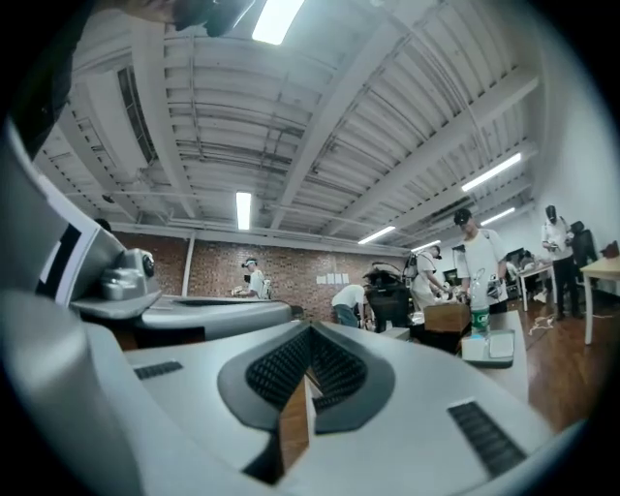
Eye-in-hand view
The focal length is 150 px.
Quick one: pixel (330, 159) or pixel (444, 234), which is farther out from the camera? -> Pixel (444, 234).
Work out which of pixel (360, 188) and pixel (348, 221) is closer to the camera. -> Pixel (360, 188).
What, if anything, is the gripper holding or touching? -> The gripper does not appear to be holding anything.
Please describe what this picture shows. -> The picture shows a fisheye view past a grey gripper with dark textured pads into a large workroom, where several people stand or bend near tables beneath a white ceiling with bright strip lights.
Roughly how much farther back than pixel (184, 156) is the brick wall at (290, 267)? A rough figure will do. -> 7ft.
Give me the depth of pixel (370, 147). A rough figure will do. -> 6ft.
